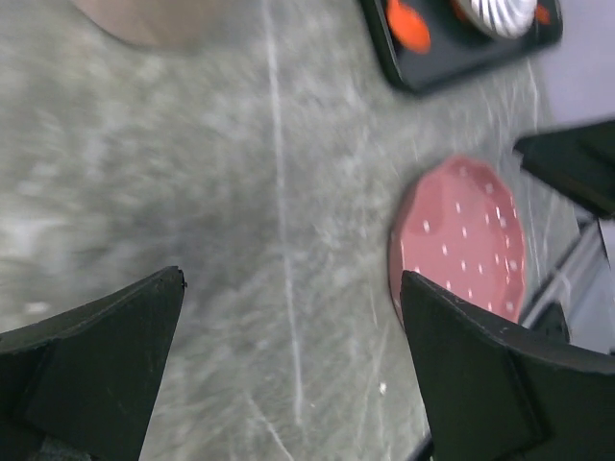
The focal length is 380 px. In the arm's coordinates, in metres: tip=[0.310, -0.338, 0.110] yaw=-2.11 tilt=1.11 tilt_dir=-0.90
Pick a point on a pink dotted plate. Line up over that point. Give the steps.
Pink dotted plate: at (457, 230)
Where the gripper would land: (208, 276)
Gap right in the image ≈ 0.233 m
Gap up in the image ≈ 0.044 m
Image right, in the arm's axes = (cos(yaw), sin(yaw)) = (cos(-2.11), sin(-2.11)) = (-0.513, -0.858)
Image up, in the arm's axes = (-sin(yaw), cos(yaw)) = (0.858, -0.513)
Move = gap right × image right + gap up × image up = 0.233 × (-0.513, -0.858) + 0.044 × (0.858, -0.513) = (-0.082, -0.222) m
New position = tip + move = (0.310, -0.338) + (-0.082, -0.222) = (0.228, -0.560) m
Length of the move = √((-0.082)² + (-0.222)²) = 0.237 m
Lined up before moving (within 0.02 m)? 0.237 ≥ 0.02, so no
